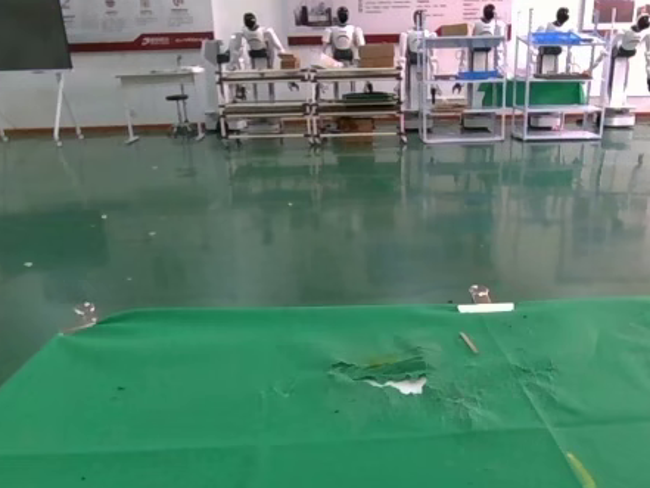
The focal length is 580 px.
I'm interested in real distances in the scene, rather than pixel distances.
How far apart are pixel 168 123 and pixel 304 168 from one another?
6.327 feet

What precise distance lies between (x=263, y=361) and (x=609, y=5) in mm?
5859

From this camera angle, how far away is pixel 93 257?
2919mm

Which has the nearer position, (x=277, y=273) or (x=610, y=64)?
(x=277, y=273)

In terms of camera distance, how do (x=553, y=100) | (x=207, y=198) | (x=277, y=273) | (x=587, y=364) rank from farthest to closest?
(x=553, y=100), (x=207, y=198), (x=277, y=273), (x=587, y=364)

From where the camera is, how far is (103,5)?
212.21 inches

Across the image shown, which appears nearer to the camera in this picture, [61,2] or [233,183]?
[233,183]

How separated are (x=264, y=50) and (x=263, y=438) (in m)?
5.170

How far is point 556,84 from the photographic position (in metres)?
5.026

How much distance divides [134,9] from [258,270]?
376.9 cm

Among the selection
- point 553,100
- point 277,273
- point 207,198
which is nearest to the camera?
point 277,273

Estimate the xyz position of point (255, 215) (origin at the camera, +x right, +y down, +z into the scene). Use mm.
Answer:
(-400, -159, 3437)

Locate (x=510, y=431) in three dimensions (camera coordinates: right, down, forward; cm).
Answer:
(16.8, 17.0, 50.5)

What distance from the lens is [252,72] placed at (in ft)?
16.563

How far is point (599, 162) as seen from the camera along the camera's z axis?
4.271 metres

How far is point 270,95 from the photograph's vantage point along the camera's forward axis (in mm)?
5260

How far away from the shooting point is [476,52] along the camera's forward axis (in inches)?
203.63

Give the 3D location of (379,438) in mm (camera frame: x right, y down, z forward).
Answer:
(49, 175, 509)

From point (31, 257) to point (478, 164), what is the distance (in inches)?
120.04

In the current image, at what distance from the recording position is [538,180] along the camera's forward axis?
3.930 m

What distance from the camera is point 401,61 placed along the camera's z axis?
16.592 ft

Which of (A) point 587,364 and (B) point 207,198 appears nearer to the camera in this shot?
(A) point 587,364

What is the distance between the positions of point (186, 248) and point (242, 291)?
657 millimetres
